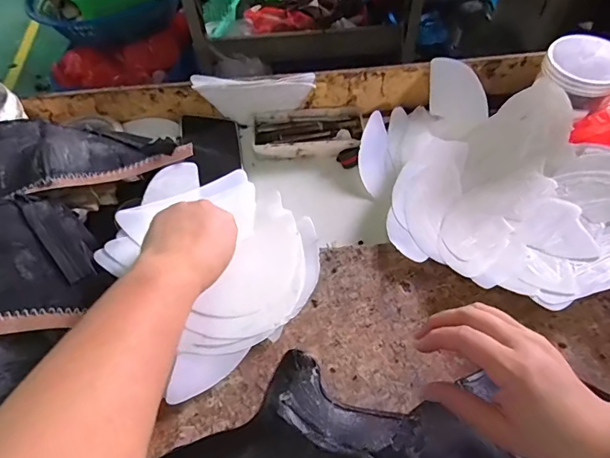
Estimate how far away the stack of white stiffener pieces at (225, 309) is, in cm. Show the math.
Edges: (159, 170), (249, 351)
True span ≈ 20.6 cm
Apparent span = √((249 − 159)² + (351 − 170)²) = 202 px
Focal length ≈ 430 px
Distance from the camera = focal length × true span ÷ apparent span = 430 × 20.6 ÷ 202 = 43.9 cm
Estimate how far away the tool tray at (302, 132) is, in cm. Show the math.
Edges: (253, 136), (363, 128)
True span ≈ 14.9 cm
Apparent span = √((363 − 253)² + (136 − 128)²) = 110 px
Distance from the camera = focal length × true span ÷ apparent span = 430 × 14.9 ÷ 110 = 58.2 cm
